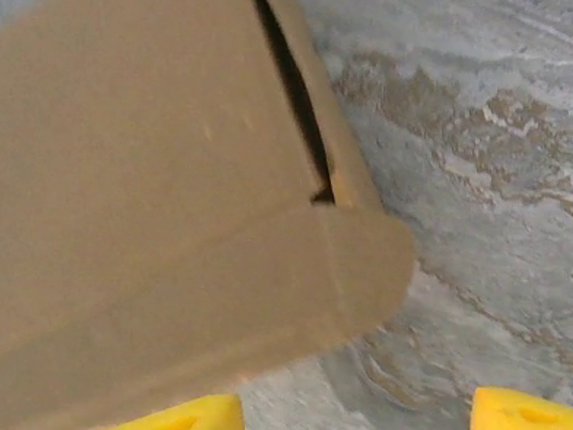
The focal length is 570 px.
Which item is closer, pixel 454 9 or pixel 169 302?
pixel 169 302

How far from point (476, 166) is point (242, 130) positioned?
9.9cm

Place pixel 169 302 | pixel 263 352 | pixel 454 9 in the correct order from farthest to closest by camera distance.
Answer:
pixel 454 9, pixel 169 302, pixel 263 352

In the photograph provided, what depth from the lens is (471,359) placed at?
227 mm

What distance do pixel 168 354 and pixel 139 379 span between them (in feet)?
0.053

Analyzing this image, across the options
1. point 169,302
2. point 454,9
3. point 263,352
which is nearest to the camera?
point 263,352

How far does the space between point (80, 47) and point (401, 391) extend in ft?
0.681

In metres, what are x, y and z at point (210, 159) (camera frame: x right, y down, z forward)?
(-0.029, -0.022, 0.227)

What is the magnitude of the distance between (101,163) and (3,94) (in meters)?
0.070

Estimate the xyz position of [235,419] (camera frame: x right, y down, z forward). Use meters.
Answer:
(-0.008, 0.032, 0.091)

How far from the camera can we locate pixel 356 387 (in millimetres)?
248

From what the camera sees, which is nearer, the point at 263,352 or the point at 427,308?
the point at 263,352

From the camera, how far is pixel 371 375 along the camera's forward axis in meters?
0.245

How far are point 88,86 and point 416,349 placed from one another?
7.19 inches

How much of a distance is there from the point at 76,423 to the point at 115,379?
0.022 meters

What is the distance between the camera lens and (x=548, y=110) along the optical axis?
226 mm

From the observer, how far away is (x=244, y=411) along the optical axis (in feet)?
0.885

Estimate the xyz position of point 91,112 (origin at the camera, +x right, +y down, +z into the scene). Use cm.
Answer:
(-8.4, -4.5, 25.7)

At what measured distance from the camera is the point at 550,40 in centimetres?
22.9

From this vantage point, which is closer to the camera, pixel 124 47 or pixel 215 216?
pixel 215 216

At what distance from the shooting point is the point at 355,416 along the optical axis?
0.808 ft

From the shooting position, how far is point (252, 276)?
8.29 inches

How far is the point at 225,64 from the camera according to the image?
231mm
